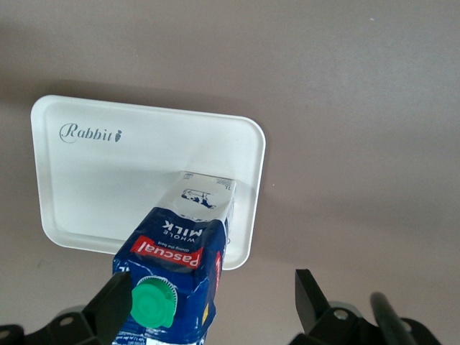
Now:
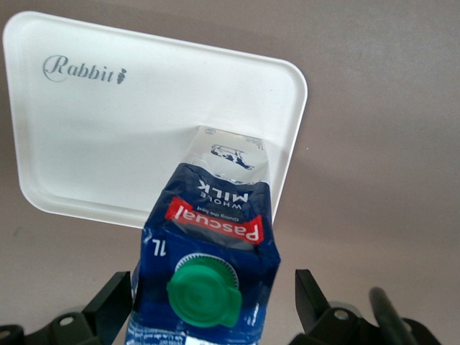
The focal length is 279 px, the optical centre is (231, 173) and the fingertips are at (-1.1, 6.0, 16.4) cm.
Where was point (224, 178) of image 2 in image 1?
[187, 217]
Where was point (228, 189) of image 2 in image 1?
[188, 226]
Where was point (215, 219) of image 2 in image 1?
[170, 251]
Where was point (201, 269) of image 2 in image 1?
[149, 287]
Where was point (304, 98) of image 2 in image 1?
[263, 145]
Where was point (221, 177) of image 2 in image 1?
[185, 216]
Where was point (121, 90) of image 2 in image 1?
[118, 147]
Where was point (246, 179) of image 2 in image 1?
[205, 217]
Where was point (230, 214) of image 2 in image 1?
[183, 246]
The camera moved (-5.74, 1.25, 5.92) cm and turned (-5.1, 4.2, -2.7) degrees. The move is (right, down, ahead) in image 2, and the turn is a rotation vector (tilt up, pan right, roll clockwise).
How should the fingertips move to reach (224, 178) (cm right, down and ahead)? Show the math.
Same point in image 1: (187, 217)
Lens distortion: small
Corrected for the turn = (187, 217) rotated by (5.1, -4.2, 2.7) degrees = (165, 190)
Shift in x = 165 - 224 = -59 px
Pixels from centre = 165 - 231 = -66 px
Depth = (focal length * move right - pixels from centre * move ahead) / shift = (279 * (-5.74) - (-66) * 5.92) / (-59) = (-1601.46 - (-390.72)) / (-59) = -1210.74 / (-59) = 20.5 cm
Right of the camera = (x - centre x) * depth / focal length = (224 - 231) * 20.5 / 279 = -0.5 cm
Down from the camera = (y - centre y) * depth / focal length = (178 - 173) * 20.5 / 279 = 0.4 cm
From the fingertips = (right, down, depth) - fingertips = (-0.5, 0.4, 20.5) - (-1.1, 6.0, 16.4) = (0.6, -5.6, 4.1) cm
Between the fingers? no
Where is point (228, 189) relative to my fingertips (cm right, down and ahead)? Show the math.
Same point in image 1: (188, 226)
Lens distortion: small
Corrected for the turn = (188, 226) rotated by (5.1, -4.2, 2.7) degrees = (166, 199)
Shift in x = 166 - 228 = -62 px
Pixels from centre = 166 - 231 = -65 px
Depth = (focal length * move right - pixels from centre * move ahead) / shift = (279 * (-5.74) - (-65) * 5.92) / (-62) = (-1601.46 - (-384.8)) / (-62) = -1216.66 / (-62) = 19.6 cm
Right of the camera = (x - centre x) * depth / focal length = (228 - 231) * 19.6 / 279 = -0.2 cm
Down from the camera = (y - centre y) * depth / focal length = (189 - 173) * 19.6 / 279 = 1.1 cm
From the fingertips = (right, down, depth) - fingertips = (-0.2, 1.1, 19.6) - (-1.1, 6.0, 16.4) = (0.9, -4.9, 3.2) cm
Between the fingers? no
